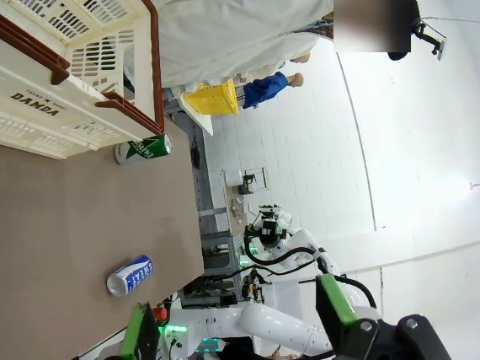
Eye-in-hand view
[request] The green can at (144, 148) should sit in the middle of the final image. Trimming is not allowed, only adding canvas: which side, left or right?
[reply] left
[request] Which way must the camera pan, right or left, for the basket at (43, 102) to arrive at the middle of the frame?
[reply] left
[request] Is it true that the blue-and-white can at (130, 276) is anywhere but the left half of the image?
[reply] no
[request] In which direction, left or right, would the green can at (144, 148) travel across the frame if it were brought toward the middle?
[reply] right
